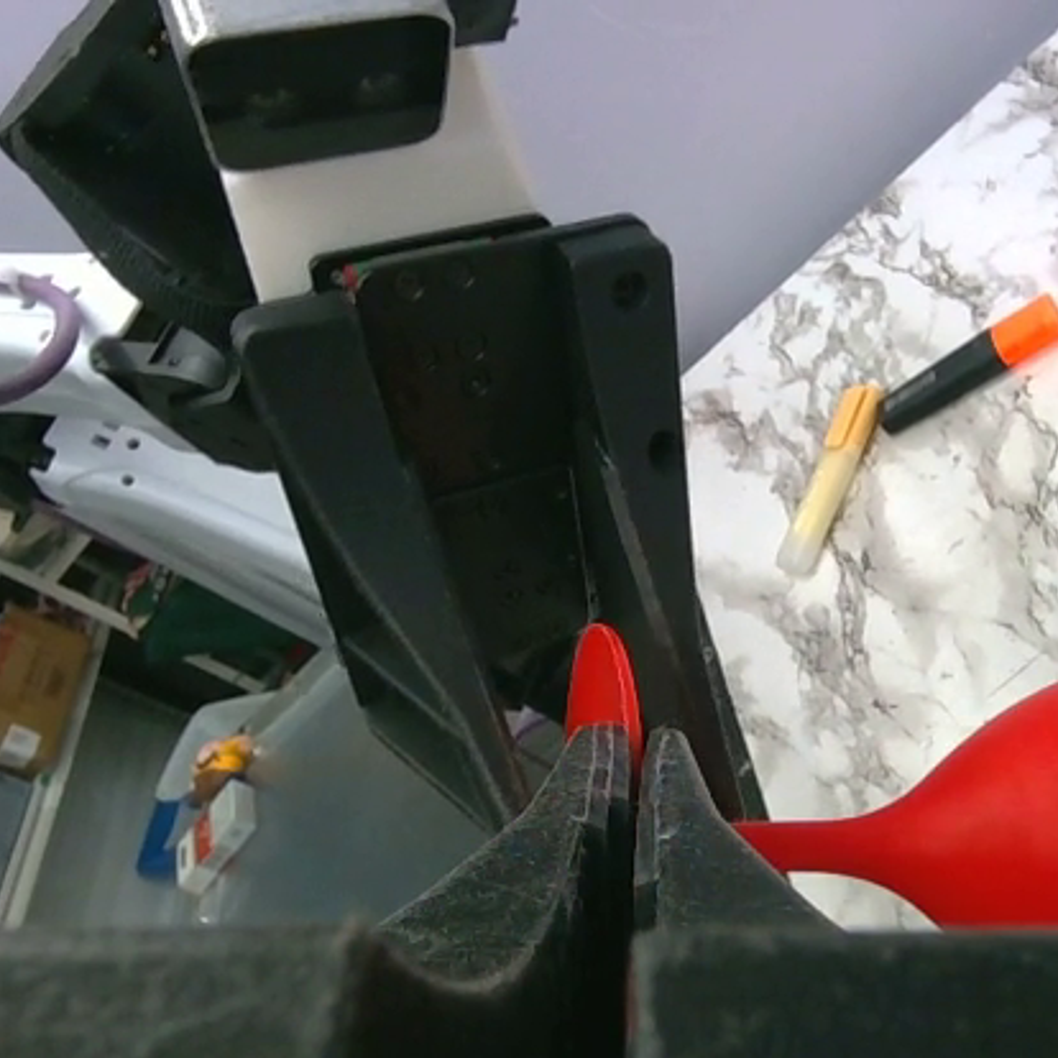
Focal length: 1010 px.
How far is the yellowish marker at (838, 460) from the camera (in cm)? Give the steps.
True size ≈ 11.6 cm
Endpoints: (793, 572), (869, 385)
Apparent size = √((869 − 793)² + (572 − 385)²) = 202 px
Distance from the camera = focal length × true size / apparent size = 1010 × 11.6 / 202 = 58.0 cm
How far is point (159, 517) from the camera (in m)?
0.482
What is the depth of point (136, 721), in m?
2.670
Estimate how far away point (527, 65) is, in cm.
63.6
